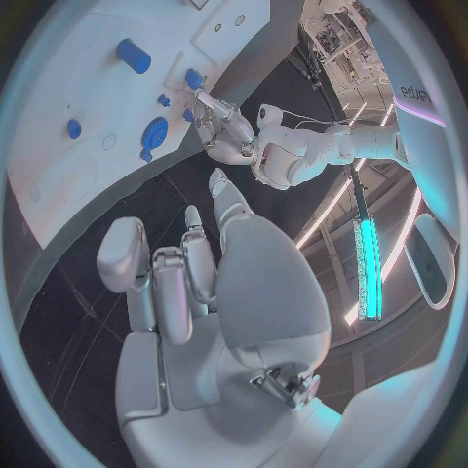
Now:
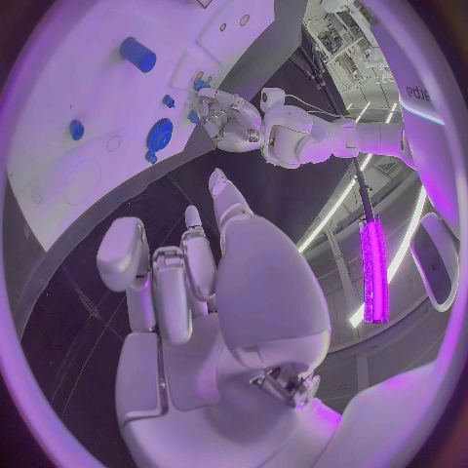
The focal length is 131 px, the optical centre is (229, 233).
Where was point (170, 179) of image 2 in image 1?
[165, 177]
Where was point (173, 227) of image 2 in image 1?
[168, 225]
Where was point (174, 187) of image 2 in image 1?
[169, 185]
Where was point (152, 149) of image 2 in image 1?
[147, 147]
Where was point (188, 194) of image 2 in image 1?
[184, 192]
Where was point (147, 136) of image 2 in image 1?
[142, 135]
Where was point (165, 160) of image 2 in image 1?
[160, 158]
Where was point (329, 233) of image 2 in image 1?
[324, 232]
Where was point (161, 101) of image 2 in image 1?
[156, 101]
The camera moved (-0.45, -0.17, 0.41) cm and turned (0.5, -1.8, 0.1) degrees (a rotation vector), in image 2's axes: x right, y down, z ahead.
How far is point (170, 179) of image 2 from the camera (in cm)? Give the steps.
Same point in image 1: (165, 177)
Lens distortion: too large to triangulate
Depth by eye ~ 86.9 cm
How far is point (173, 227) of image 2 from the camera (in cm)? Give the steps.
Same point in image 1: (168, 225)
Lens distortion: small
With the camera's turn undone = (168, 225) rotated by (-0.5, 1.8, -0.1) degrees = (173, 226)
Disparity in y = 226 - 227 = -1 px, too small to triangulate
Depth by eye ~ 84.4 cm
